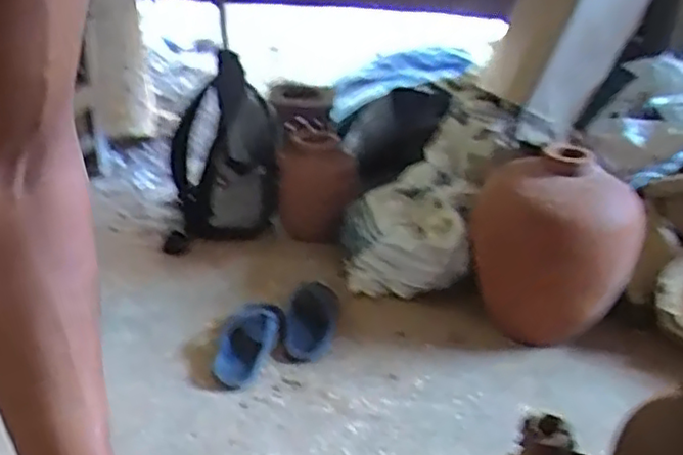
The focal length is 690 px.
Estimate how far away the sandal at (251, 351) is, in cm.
130.6
